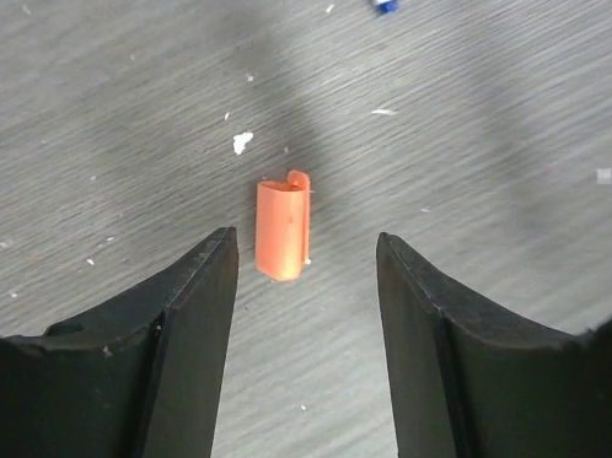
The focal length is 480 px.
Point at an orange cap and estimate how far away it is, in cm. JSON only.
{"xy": [283, 201], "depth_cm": 19.5}
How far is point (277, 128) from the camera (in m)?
0.21
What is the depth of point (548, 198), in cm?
24.2
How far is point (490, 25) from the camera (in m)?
0.22
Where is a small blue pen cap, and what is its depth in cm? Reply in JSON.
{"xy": [387, 6], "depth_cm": 20.2}
